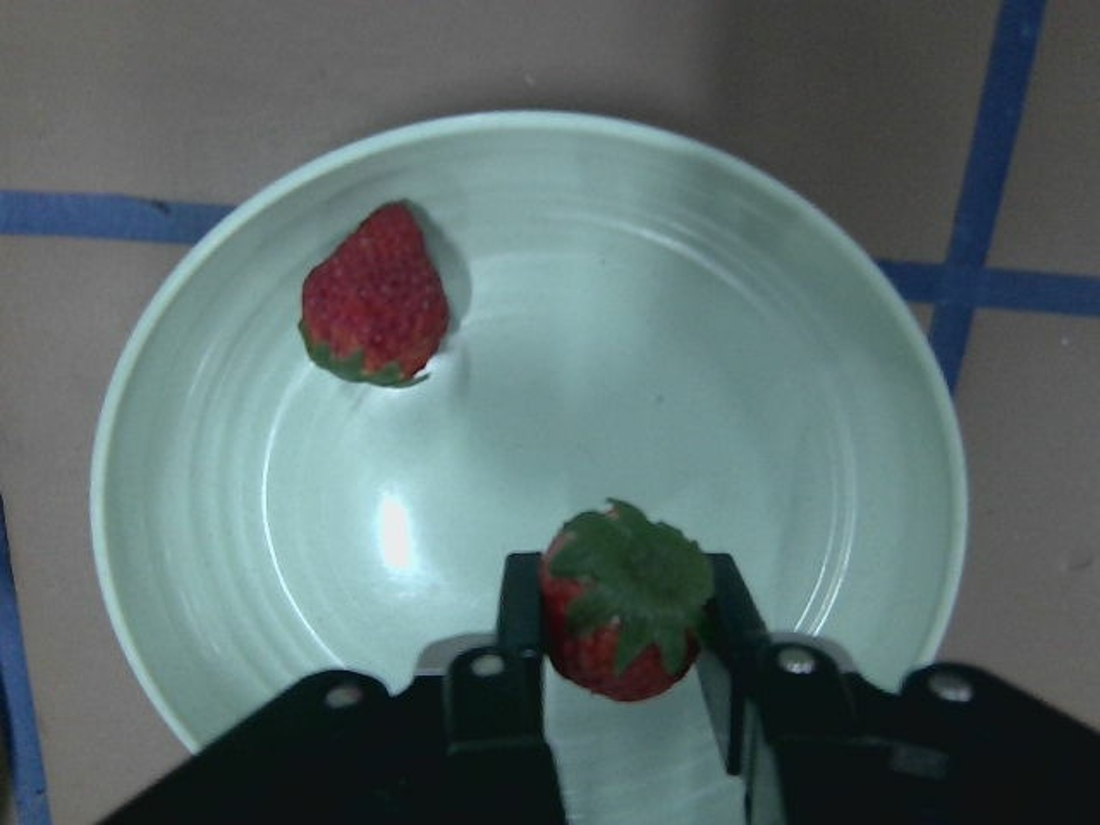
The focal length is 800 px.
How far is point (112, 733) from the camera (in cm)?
22.5
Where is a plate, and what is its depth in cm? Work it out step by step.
Position in the image: (674, 342)
Edges: (96, 453), (939, 376)
Size in the image = sqrt((939 - 96)^2 + (453 - 376)^2) = 847 px
Actual size: about 18.1 cm
Depth = focal length * actual size / size in the image = 800 * 18.1 / 847 = 17.1 cm
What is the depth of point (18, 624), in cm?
21.4
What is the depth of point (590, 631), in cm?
13.4
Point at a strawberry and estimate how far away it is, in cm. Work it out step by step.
Position in the image: (375, 317)
Edges: (344, 240), (401, 386)
Size in the image = sqrt((401 - 344)^2 + (386 - 240)^2) = 157 px
Actual size: about 3.3 cm
Depth = focal length * actual size / size in the image = 800 * 3.3 / 157 = 16.8 cm
